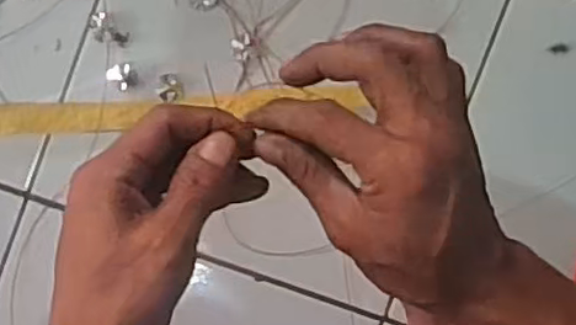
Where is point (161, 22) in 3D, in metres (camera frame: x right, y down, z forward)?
(-0.096, -0.106, 0.594)

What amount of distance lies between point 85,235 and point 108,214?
0.55 inches

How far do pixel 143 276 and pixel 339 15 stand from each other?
332 mm

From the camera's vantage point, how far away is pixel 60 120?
585mm

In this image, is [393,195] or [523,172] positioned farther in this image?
[523,172]

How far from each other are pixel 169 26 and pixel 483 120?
25.7 cm

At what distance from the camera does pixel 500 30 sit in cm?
61.7

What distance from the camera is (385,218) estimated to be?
1.137 ft

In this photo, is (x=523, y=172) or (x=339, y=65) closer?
(x=339, y=65)

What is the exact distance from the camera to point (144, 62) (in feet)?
1.940

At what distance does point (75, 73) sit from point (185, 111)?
24.7 centimetres

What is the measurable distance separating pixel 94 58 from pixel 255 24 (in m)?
0.125

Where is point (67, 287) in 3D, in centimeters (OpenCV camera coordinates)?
(-9.8, 5.6, 34.4)

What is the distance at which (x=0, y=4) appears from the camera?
58.1cm

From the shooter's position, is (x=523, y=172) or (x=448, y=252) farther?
(x=523, y=172)

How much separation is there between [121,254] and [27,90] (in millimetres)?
293

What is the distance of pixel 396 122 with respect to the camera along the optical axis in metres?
0.356

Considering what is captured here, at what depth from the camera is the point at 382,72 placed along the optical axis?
0.356 meters

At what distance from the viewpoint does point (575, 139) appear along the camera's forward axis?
621mm

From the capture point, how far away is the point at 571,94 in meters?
0.620

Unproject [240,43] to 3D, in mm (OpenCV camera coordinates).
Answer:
(-36, -91, 597)
